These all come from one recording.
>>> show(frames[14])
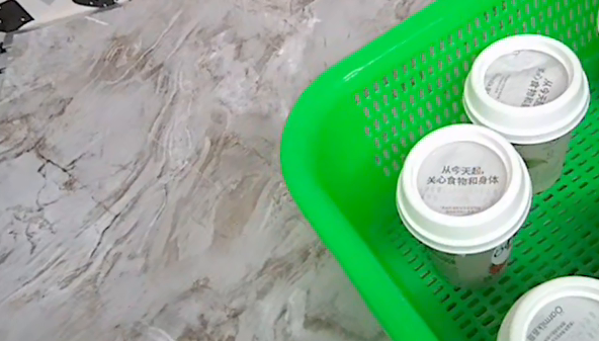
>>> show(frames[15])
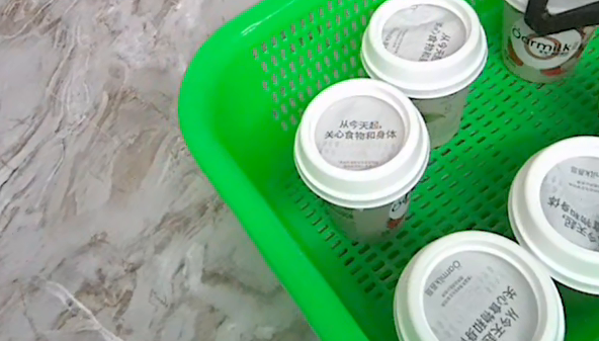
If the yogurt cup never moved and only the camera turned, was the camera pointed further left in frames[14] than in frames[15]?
yes
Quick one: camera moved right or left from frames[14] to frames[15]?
right
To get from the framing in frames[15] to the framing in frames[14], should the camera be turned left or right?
left
